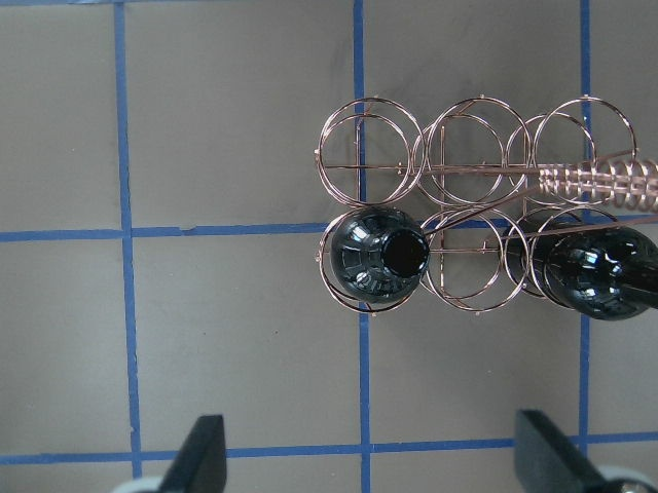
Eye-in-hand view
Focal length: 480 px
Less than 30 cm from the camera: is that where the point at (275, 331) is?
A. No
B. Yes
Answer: A. No
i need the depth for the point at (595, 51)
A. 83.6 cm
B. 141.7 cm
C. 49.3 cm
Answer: C. 49.3 cm
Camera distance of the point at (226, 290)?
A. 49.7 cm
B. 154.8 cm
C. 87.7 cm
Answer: A. 49.7 cm
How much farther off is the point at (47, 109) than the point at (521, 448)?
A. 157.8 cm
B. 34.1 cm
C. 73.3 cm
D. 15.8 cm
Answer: B. 34.1 cm
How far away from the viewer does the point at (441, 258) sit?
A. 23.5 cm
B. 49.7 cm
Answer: B. 49.7 cm
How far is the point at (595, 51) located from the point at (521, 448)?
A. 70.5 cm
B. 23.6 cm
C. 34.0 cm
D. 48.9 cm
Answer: D. 48.9 cm
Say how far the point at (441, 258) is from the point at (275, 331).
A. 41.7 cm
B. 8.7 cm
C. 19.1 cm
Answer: C. 19.1 cm
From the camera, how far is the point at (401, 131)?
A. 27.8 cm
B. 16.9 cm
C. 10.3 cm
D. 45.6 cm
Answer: D. 45.6 cm
